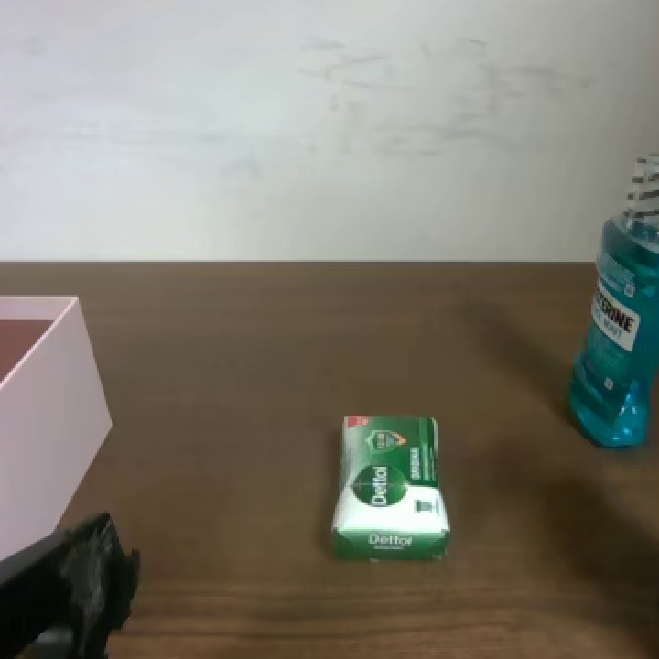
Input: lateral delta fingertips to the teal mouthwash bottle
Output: right: 130 millimeters
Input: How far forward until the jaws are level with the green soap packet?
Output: approximately 147 millimeters
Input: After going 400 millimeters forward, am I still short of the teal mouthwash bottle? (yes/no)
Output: no
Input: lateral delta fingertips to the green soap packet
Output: left: 9 millimeters
